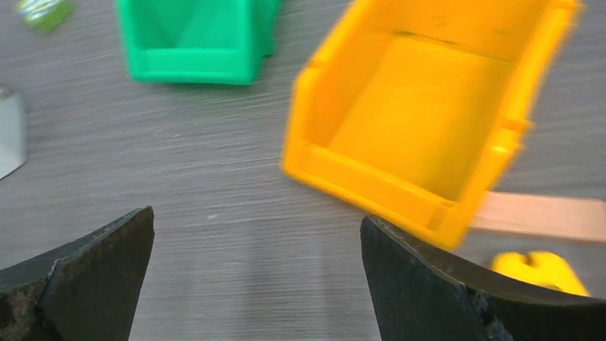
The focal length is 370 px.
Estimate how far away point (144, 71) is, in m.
0.331
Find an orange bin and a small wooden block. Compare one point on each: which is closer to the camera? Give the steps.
Orange bin: pixel (420, 78), depth ≈ 29.6 cm
Small wooden block: pixel (513, 214), depth ≈ 22.7 cm
Compare the depths: 22.7 < 29.6
Answer: small wooden block
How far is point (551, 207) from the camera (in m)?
0.223
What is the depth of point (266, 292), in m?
0.254
